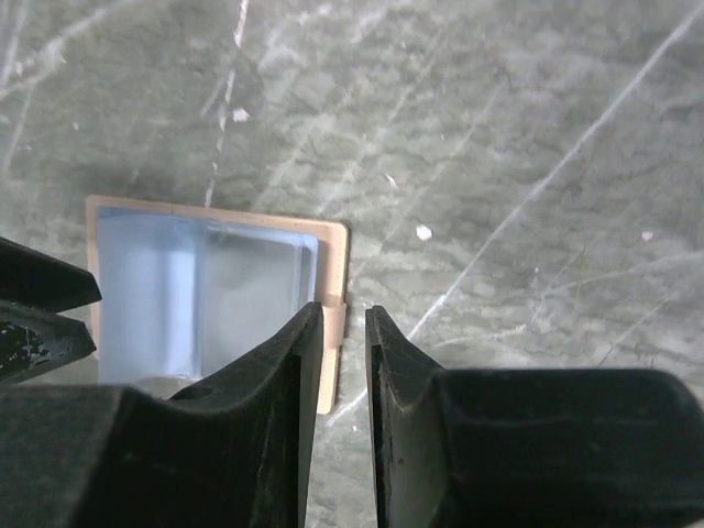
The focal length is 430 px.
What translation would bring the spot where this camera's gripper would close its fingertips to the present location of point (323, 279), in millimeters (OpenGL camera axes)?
(-16, 7, -74)

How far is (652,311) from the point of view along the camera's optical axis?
19.3 cm

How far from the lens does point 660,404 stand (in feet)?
0.11

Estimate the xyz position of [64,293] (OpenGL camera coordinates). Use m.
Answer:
(-0.131, -0.014, -0.190)

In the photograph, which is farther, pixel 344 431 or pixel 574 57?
pixel 344 431

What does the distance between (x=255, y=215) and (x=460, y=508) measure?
0.701 ft

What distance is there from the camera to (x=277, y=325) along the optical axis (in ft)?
0.73

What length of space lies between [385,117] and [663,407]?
0.19 meters

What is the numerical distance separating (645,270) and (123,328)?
27.6 centimetres

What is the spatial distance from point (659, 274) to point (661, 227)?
2.1 cm

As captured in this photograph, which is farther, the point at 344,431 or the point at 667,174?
the point at 344,431

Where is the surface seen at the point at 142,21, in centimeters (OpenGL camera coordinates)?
(-11.6, 12.7, -22.7)

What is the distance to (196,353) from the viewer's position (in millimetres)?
245

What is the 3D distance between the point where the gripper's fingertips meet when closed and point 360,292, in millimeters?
75

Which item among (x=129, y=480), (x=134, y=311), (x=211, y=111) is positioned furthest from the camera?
(x=134, y=311)

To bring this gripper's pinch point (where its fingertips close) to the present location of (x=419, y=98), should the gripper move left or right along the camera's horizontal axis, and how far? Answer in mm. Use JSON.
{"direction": "right", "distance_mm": 31}

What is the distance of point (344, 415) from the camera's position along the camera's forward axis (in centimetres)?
23.9

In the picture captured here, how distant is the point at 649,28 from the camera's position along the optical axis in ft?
0.58

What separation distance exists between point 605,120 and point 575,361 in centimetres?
11.0

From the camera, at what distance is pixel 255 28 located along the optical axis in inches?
8.42

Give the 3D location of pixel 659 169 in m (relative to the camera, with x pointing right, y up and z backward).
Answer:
(0.128, 0.039, -0.183)

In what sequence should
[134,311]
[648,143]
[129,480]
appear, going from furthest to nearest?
1. [134,311]
2. [648,143]
3. [129,480]

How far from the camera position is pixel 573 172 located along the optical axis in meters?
0.19

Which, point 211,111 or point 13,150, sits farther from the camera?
point 13,150

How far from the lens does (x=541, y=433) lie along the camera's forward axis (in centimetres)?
3.1

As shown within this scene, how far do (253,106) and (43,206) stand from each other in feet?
0.51

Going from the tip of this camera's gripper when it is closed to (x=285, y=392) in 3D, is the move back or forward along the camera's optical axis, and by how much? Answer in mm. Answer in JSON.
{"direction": "back", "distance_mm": 70}
